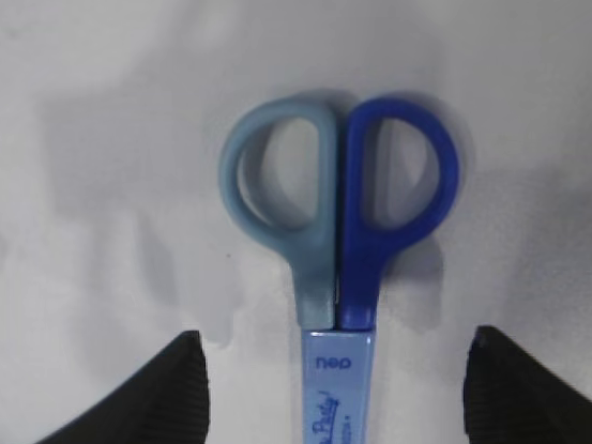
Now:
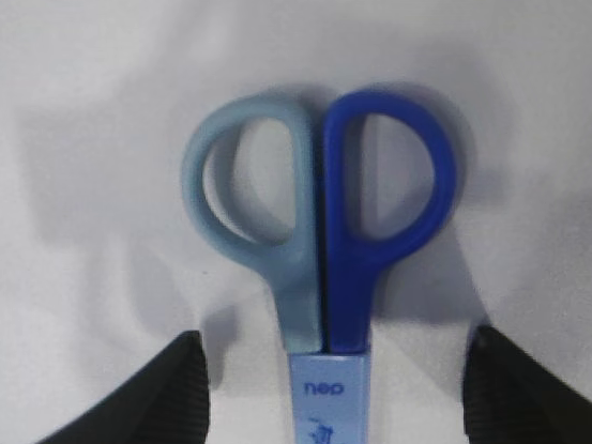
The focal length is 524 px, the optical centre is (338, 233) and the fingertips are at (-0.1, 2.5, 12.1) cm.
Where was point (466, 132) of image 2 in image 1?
[467, 136]
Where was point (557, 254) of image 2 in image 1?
[540, 246]
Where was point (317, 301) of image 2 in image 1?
[332, 282]
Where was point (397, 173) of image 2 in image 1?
[406, 171]
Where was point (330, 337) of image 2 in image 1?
[341, 315]
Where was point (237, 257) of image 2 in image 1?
[262, 240]
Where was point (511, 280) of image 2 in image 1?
[500, 269]
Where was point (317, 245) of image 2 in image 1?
[335, 232]
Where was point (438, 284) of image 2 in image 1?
[437, 270]
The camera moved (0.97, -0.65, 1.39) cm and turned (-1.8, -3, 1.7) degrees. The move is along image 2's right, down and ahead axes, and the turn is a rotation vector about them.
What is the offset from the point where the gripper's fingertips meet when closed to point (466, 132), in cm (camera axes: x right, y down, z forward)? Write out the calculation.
Match in image 1: (467, 136)
Lens distortion: small
With the camera's turn undone = (467, 136) rotated by (1.8, 3, -1.7) degrees = (494, 113)
Parallax in x = 494 - 466 = 28 px
Pixels from centre = 494 - 338 = 156 px
Depth = (focal length * move right - pixels from centre * move ahead) / parallax = (524 * 0.97 - 156 * 1.39) / 28 = (508.28 - 216.84) / 28 = 291.44 / 28 = 10.4 cm
Right of the camera = (x - centre x) * depth / focal length = (466 - 338) * 10.4 / 524 = 2.5 cm
Down from the camera = (y - centre y) * depth / focal length = (132 - 233) * 10.4 / 524 = -2.0 cm
From the fingertips = (right, down, depth) - fingertips = (2.5, -2.0, 10.4) - (-0.1, 2.5, 12.1) = (2.6, -4.5, -1.7) cm
Between the fingers? no
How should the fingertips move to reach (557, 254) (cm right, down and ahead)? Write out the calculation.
Match in image 1: (540, 246)
Lens distortion: small
With the camera's turn undone = (540, 246) rotated by (1.8, 3, -1.7) degrees = (572, 223)
Parallax in y = 223 - 254 = -31 px
Pixels from centre = 223 - 233 = -10 px
Depth = (focal length * move down - pixels from centre * move ahead) / parallax = (524 * (-0.65) - (-10) * 1.39) / (-31) = (-340.6 - (-13.9)) / (-31) = -326.7 / (-31) = 10.5 cm
Right of the camera = (x - centre x) * depth / focal length = (557 - 338) * 10.5 / 524 = 4.4 cm
Down from the camera = (y - centre y) * depth / focal length = (254 - 233) * 10.5 / 524 = 0.4 cm
From the fingertips = (right, down, depth) - fingertips = (4.4, 0.4, 10.5) - (-0.1, 2.5, 12.1) = (4.5, -2.1, -1.6) cm
Between the fingers? no
